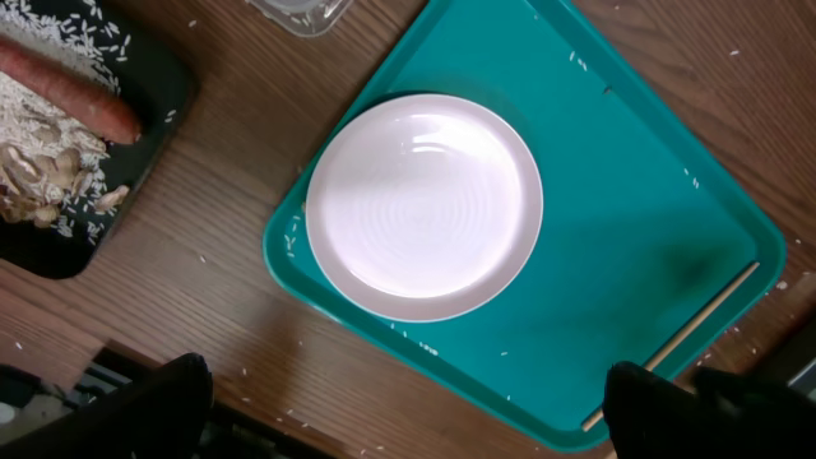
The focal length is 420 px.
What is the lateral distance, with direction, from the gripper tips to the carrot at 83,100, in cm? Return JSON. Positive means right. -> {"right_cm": -20.6}
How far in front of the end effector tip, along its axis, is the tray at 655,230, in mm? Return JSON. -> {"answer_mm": 268}
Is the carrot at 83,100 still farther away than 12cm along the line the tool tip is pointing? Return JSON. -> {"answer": true}
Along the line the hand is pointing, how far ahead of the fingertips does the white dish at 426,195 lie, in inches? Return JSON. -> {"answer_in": 9.6}
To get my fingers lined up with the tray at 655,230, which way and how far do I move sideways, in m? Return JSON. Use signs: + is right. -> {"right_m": 0.225}
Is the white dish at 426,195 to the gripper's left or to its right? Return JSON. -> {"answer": "right"}
